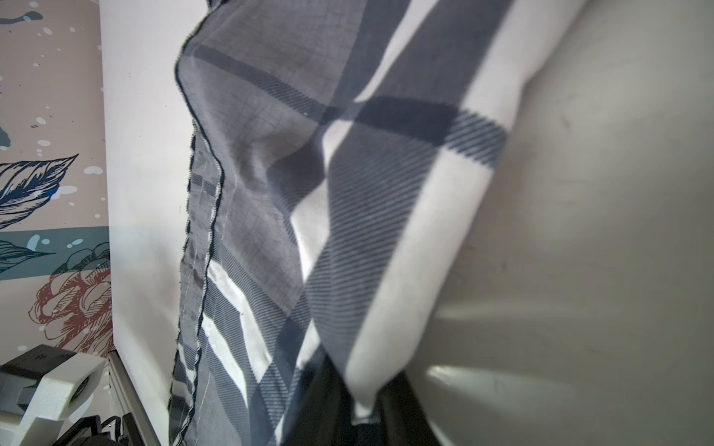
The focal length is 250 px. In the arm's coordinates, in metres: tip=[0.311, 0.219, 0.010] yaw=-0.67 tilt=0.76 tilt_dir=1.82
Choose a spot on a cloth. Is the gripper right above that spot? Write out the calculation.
Cloth: at (353, 103)
Spot straight below the gripper: (365, 358)
Offset right in the picture: about 0.009 m, after correcting for the viewing angle (in raw pixels, the point is left of the landing spot)
Offset up in the picture: about 0.086 m
Picture right, in the arm's axes = (cos(yaw), sin(yaw)) = (cos(-0.67), sin(-0.67)) = (0.784, -0.621)
Picture up, in the arm's axes = (-sin(yaw), cos(yaw)) = (0.621, 0.784)
Move = offset right * picture right + offset up * picture up = 0.009 * (0.784, -0.621) + 0.086 * (0.621, 0.784) = (0.060, 0.062) m
Goal = tip + move = (0.311, 0.219) + (0.060, 0.062) = (0.371, 0.281) m
Length of the move = sqrt(0.060^2 + 0.062^2) = 0.086 m
Lined up (within 0.02 m)? 0.086 >= 0.02, so no
